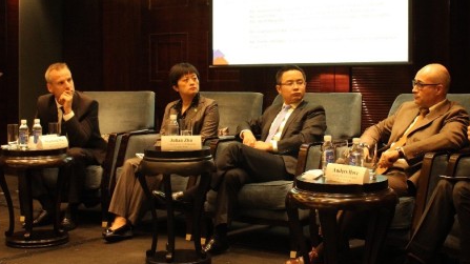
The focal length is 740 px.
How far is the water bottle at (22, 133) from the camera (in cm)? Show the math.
Edges: (24, 119), (23, 148)
Physical size ≈ 16.5 cm
Size in the image = √((24 - 23)² + (148 - 119)²) = 29 px
Depth = focal length · physical size / size in the image = 740 · 16.5 / 29 = 421.0 cm
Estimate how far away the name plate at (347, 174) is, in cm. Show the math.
Edges: (324, 172), (369, 176)
Physical size ≈ 17.7 cm
Size in the image = √((369 - 324)² + (176 - 172)²) = 45 px
Depth = focal length · physical size / size in the image = 740 · 17.7 / 45 = 291.1 cm
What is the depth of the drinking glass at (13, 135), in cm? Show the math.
Edges: (12, 123), (12, 148)
Physical size ≈ 14.2 cm
Size in the image = 148 - 123 = 25 px
Depth = focal length · physical size / size in the image = 740 · 14.2 / 25 = 420.3 cm
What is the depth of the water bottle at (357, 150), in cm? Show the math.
Edges: (358, 137), (356, 166)
Physical size ≈ 11.5 cm
Size in the image = √((358 - 356)² + (166 - 137)²) = 29 px
Depth = focal length · physical size / size in the image = 740 · 11.5 / 29 = 293.4 cm
